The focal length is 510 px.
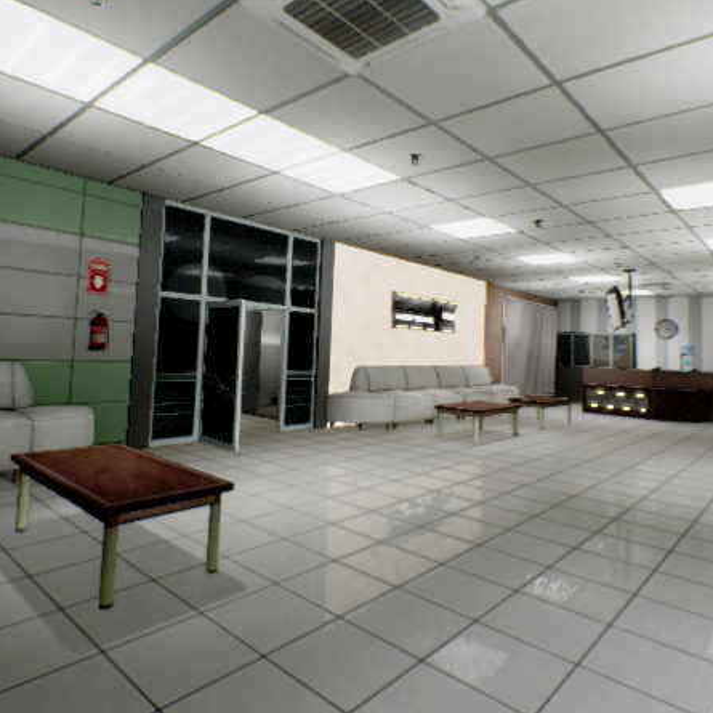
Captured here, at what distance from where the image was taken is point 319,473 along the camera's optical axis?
577 centimetres

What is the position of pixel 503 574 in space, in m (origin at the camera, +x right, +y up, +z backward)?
(0.92, -1.36, -3.41)

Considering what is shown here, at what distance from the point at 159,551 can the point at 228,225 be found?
5.23m

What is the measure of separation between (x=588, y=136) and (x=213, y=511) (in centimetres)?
422

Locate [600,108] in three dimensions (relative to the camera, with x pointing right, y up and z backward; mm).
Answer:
(1846, 1903, -3866)

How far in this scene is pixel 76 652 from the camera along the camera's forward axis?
2298 millimetres

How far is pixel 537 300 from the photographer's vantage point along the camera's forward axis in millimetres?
16135

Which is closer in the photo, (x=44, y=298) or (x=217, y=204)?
(x=44, y=298)

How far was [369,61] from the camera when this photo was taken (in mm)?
3175

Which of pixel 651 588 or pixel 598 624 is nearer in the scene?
pixel 598 624

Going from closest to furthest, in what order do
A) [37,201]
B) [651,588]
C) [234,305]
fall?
1. [651,588]
2. [37,201]
3. [234,305]

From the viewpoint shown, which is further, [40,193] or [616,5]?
[40,193]

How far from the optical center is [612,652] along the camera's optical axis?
103 inches

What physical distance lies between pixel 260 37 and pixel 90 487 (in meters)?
2.88

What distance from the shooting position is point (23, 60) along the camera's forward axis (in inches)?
130

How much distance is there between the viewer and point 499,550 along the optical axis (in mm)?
3817

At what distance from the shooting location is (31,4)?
2715mm

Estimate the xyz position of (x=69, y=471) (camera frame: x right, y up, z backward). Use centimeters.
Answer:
(-183, -72, -323)

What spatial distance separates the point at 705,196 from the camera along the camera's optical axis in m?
5.93

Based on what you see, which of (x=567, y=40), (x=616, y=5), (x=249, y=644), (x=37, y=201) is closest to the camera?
(x=249, y=644)

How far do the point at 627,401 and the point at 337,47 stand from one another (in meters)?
12.3

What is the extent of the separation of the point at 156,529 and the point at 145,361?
3.24 metres

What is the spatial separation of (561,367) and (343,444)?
11.4 m
